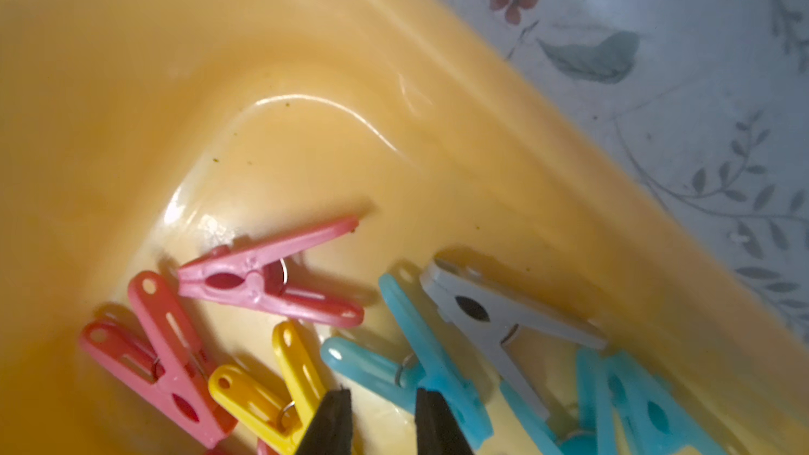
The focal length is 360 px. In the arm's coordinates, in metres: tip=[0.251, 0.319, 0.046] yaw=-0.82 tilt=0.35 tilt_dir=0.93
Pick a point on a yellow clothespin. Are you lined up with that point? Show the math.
Yellow clothespin: pixel (307, 383)
Where the gripper would land: (388, 371)
Offset right in the image ~ -0.025 m
Offset up in the image ~ -0.003 m
Image right, in the arm's axes = (cos(yaw), sin(yaw)) = (cos(-0.82), sin(-0.82)) = (0.682, -0.731)
Image up, in the arm's axes = (-sin(yaw), cos(yaw)) = (0.731, 0.682)
Move = offset right * image right + offset up * image up = -0.025 * (0.682, -0.731) + (-0.003) * (0.731, 0.682) = (-0.019, 0.016) m
New position = tip + move = (0.251, 0.319) + (-0.019, 0.016) = (0.232, 0.335) m
Length of the move = sqrt((-0.019)**2 + 0.016**2) = 0.025 m
Lined up (within 0.02 m)? 0.025 >= 0.02, so no
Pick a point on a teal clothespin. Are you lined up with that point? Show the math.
Teal clothespin: pixel (430, 366)
Where the gripper would land: (388, 371)
Offset right in the image ~ 0.013 m
Offset up in the image ~ 0.004 m
Image right, in the arm's axes = (cos(yaw), sin(yaw)) = (cos(-0.82), sin(-0.82)) = (0.682, -0.731)
Image up, in the arm's axes = (-sin(yaw), cos(yaw)) = (0.731, 0.682)
Move = offset right * image right + offset up * image up = 0.013 * (0.682, -0.731) + 0.004 * (0.731, 0.682) = (0.012, -0.007) m
New position = tip + move = (0.251, 0.319) + (0.012, -0.007) = (0.263, 0.312) m
Length of the move = sqrt(0.012**2 + (-0.007)**2) = 0.014 m
Lined up (within 0.02 m)? 0.014 < 0.02, so yes
